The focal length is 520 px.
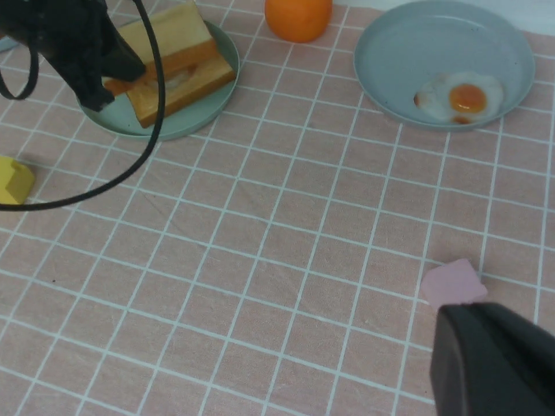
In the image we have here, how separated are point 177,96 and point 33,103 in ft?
0.603

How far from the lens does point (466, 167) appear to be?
517 mm

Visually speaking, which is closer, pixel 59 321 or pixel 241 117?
pixel 59 321

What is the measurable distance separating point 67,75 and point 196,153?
6.18 inches

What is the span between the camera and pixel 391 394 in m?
0.410

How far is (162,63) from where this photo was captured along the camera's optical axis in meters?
0.545

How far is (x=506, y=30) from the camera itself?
0.585 meters

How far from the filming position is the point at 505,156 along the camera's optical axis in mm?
520

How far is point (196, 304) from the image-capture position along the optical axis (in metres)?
0.462

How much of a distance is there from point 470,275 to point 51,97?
0.491 metres

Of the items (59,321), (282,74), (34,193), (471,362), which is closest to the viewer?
(471,362)

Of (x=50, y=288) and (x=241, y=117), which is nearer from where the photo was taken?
(x=50, y=288)

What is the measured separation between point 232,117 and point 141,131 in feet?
0.327

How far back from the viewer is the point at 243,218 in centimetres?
50.5

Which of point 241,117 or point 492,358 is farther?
point 241,117

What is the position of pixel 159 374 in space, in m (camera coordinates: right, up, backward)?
(-0.098, -0.139, -0.432)

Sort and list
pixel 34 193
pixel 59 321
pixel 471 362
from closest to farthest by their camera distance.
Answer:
pixel 471 362
pixel 59 321
pixel 34 193

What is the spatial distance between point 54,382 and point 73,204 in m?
0.178

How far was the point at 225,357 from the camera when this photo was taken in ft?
1.428

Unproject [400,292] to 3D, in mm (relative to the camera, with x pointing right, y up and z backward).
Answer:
(106, -73, -454)

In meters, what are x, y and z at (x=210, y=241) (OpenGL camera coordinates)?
(-0.064, -0.032, -0.494)

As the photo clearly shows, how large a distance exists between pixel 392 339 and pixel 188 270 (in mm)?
190

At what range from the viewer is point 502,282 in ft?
1.486
